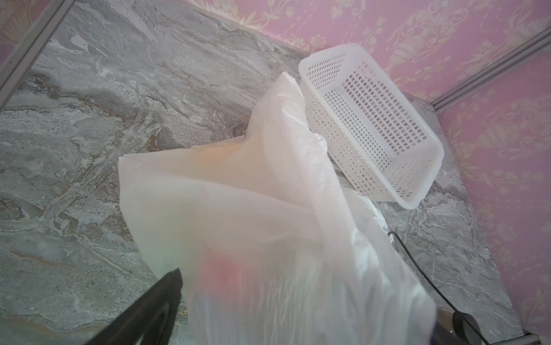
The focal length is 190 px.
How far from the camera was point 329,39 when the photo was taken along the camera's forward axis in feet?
1.93

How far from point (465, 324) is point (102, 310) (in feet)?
1.70

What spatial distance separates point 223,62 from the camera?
0.46m

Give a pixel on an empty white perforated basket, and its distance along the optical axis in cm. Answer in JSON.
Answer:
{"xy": [373, 125], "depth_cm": 55.6}

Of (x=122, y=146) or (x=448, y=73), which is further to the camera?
(x=448, y=73)

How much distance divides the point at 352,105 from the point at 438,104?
519 mm

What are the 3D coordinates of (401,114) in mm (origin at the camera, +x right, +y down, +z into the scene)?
(336, -134, 505)

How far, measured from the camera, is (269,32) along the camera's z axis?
0.57 m

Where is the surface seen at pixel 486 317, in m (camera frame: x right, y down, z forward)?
(0.522, 0.338, 0.471)

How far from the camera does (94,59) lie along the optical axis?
0.35 metres

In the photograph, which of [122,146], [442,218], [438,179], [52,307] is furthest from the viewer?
[438,179]

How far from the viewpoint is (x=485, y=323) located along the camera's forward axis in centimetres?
46.2

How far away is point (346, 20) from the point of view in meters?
0.54

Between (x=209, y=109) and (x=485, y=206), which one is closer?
(x=209, y=109)

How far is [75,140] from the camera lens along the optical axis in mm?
291

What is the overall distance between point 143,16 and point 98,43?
4.59 inches

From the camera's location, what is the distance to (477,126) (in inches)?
27.43

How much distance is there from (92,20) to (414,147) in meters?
0.77
